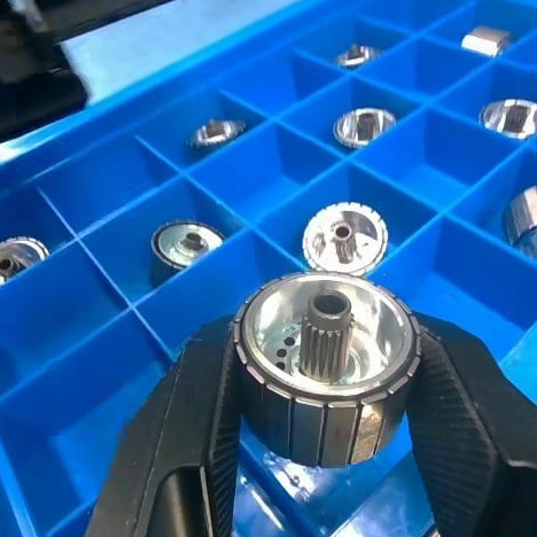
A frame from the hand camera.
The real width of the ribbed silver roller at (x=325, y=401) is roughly 31 millimetres.
